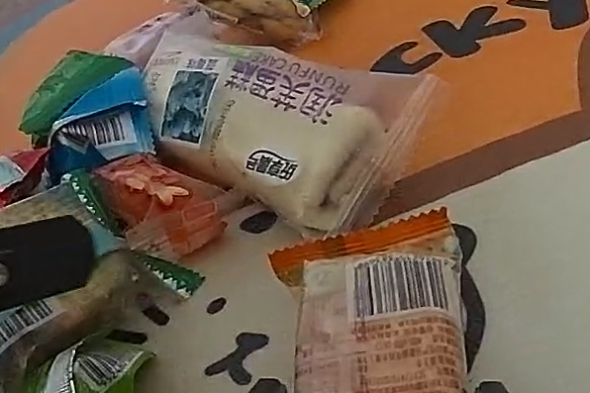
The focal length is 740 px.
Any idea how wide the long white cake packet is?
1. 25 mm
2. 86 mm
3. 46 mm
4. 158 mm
3.
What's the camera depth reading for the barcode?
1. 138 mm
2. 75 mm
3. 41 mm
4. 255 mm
1.
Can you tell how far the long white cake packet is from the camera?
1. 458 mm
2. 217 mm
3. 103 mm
2.
